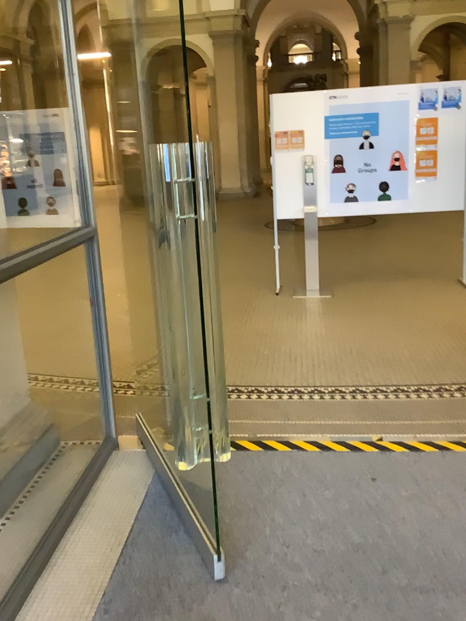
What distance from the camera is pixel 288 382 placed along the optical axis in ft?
13.3

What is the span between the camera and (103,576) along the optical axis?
234cm

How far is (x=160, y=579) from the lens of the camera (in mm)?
2312

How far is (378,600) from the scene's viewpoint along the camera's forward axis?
217 cm

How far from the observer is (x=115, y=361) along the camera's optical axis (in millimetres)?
3408

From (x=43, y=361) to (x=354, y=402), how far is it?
7.28 ft

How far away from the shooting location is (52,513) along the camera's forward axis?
2760 mm

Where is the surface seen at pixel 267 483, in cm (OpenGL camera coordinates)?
(15, -78, -290)

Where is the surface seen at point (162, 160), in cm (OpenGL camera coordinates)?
(-24, 50, -211)

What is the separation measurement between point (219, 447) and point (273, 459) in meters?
0.66

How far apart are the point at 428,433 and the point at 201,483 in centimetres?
127

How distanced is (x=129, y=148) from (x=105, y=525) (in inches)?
69.8

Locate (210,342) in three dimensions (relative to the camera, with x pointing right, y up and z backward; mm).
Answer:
(-77, -112, -2196)

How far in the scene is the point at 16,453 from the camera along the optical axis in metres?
2.95

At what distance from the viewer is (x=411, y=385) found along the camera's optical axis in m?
3.89

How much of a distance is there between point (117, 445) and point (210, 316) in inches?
55.5

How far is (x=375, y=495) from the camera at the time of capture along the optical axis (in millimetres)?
2777
